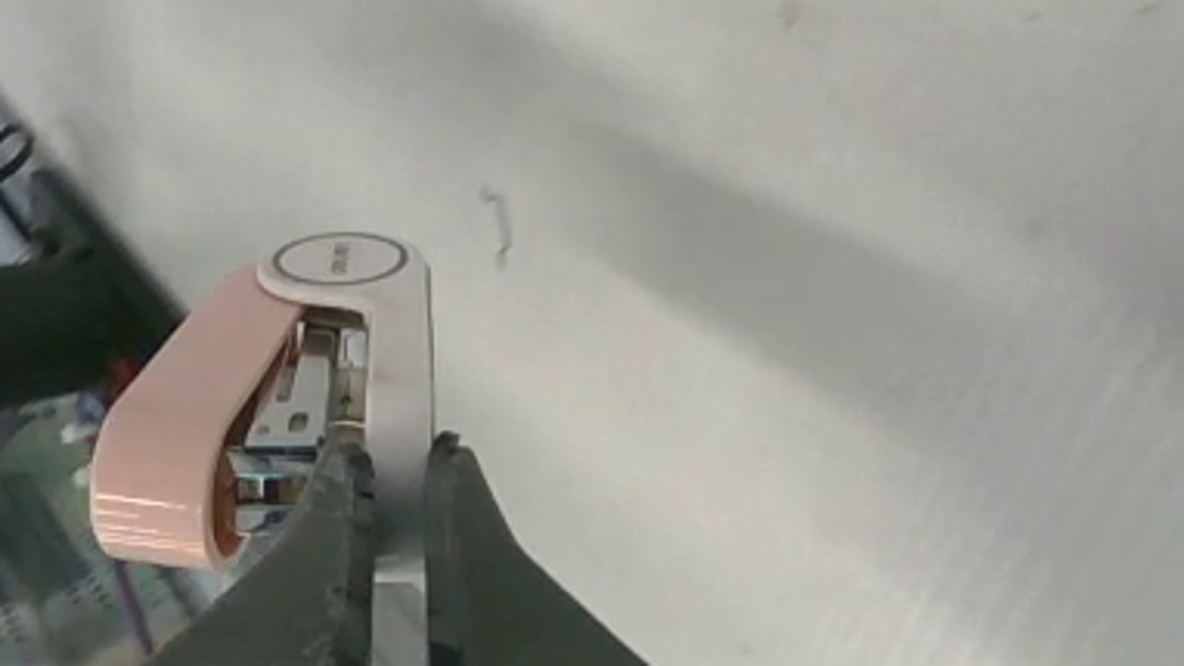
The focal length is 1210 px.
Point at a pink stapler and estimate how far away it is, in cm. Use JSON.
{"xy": [311, 342], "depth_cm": 17.0}
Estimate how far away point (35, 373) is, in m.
0.506
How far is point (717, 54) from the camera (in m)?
0.217
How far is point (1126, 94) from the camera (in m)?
0.158
